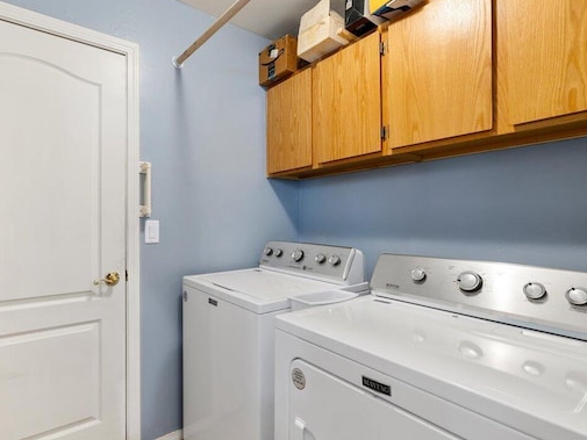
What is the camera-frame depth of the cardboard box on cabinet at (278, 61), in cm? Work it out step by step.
Opposite edges: (295, 36), (260, 86)
Real span parallel to the image plane ~ 38.7 cm
Apparent span = sqrt((295 - 260)**2 + (86 - 36)**2) = 61 px
Focal length ~ 320 px
Depth = focal length * real span / apparent span = 320 * 38.7 / 61 = 203.0 cm
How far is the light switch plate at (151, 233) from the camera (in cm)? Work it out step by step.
Opposite edges: (151, 219), (151, 243)
Real span parallel to the image plane ~ 13.5 cm
Apparent span = 243 - 219 = 24 px
Depth = focal length * real span / apparent span = 320 * 13.5 / 24 = 180.0 cm
